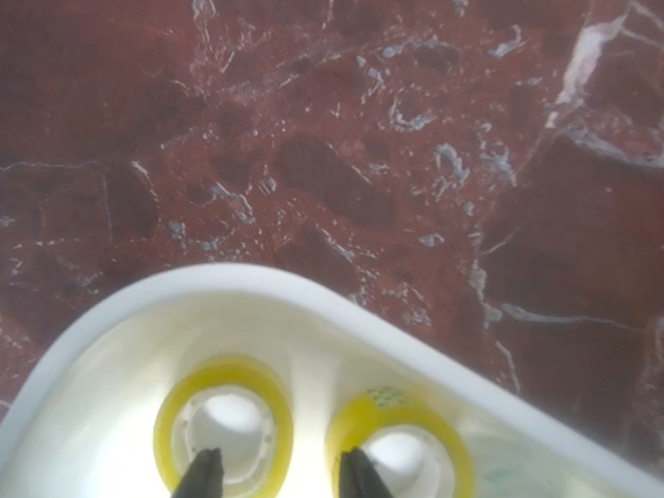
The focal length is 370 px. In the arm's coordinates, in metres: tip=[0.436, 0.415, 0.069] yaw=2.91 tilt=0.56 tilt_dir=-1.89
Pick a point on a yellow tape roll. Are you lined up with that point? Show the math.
Yellow tape roll: at (257, 381)
Spot straight below the gripper: (277, 429)
Error right in the image ≈ -0.008 m
Error up in the image ≈ 0.015 m
Image right, in the arm's axes = (cos(yaw), sin(yaw)) = (cos(2.91), sin(2.91)) = (-0.973, 0.230)
Image up, in the arm's axes = (-sin(yaw), cos(yaw)) = (-0.230, -0.973)
Move = error right × image right + error up × image up = -0.008 × (-0.973, 0.230) + 0.015 × (-0.230, -0.973) = (0.004, -0.016) m
Target = tip + move = (0.436, 0.415) + (0.004, -0.016) = (0.440, 0.399) m
Length of the move = √(0.004² + (-0.016)²) = 0.016 m
Lined up (within 0.02 m)? 0.016 < 0.02, so yes
